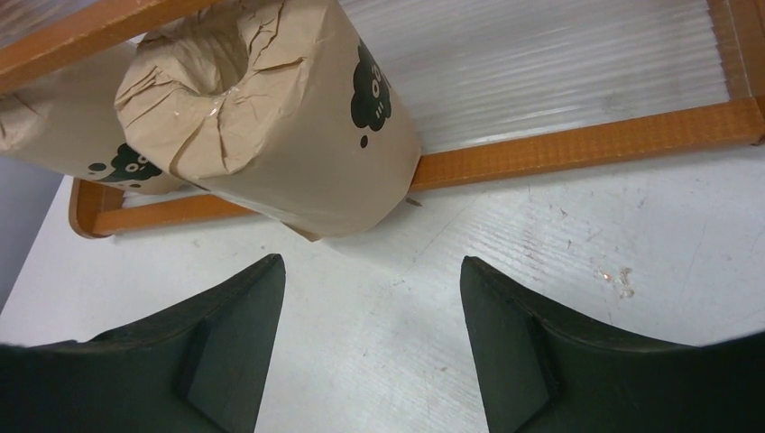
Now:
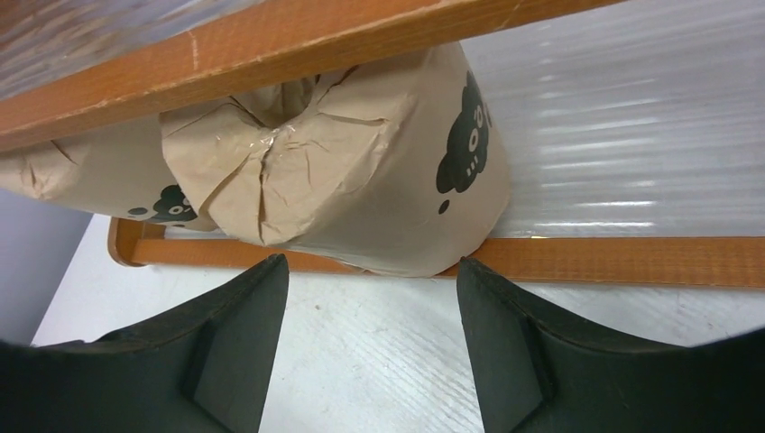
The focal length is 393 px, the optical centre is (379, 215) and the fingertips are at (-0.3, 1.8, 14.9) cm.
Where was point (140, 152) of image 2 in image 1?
[98, 111]
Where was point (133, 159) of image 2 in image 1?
[93, 116]
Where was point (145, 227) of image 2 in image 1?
[104, 199]
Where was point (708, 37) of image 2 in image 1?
out of view
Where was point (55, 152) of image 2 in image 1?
[23, 108]
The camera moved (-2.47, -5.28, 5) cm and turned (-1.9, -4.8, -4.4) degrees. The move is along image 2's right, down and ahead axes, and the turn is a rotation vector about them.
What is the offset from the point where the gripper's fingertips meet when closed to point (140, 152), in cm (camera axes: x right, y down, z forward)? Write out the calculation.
Match in image 1: (98, 111)
Lens distortion: small
With the camera's turn undone = (98, 111) rotated by (1.9, 4.8, 4.4) degrees = (151, 84)
Parallax in y = 84 - 152 = -68 px
Pixels from centre = 84 - 215 = -131 px
Depth = (focal length * move down - pixels from centre * move ahead) / parallax = (393 * (-5.28) - (-131) * 5) / (-68) = (-2075.04 - (-655)) / (-68) = -1420.04 / (-68) = 20.9 cm
Right of the camera ~ -12.9 cm
Down from the camera ~ -3.4 cm
From the fingertips = (right, down, depth) - fingertips = (-12.9, -3.4, 20.9) - (-0.3, 1.8, 14.9) = (-12.6, -5.2, 6.0) cm
Between the fingers? no
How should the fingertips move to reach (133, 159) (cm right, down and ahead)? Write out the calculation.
Match in image 1: (93, 116)
Lens distortion: small
With the camera's turn undone = (93, 116) rotated by (1.9, 4.8, 4.4) degrees = (146, 88)
Parallax in y = 88 - 159 = -71 px
Pixels from centre = 88 - 215 = -127 px
Depth = (focal length * move down - pixels from centre * move ahead) / parallax = (393 * (-5.28) - (-127) * 5) / (-71) = (-2075.04 - (-635)) / (-71) = -1440.04 / (-71) = 20.3 cm
Right of the camera = (x - centre x) * depth / focal length = (133 - 379) * 20.3 / 393 = -12.7 cm
Down from the camera = (y - centre y) * depth / focal length = (159 - 215) * 20.3 / 393 = -2.9 cm
From the fingertips = (right, down, depth) - fingertips = (-12.7, -2.9, 20.3) - (-0.3, 1.8, 14.9) = (-12.4, -4.7, 5.4) cm
Between the fingers? no
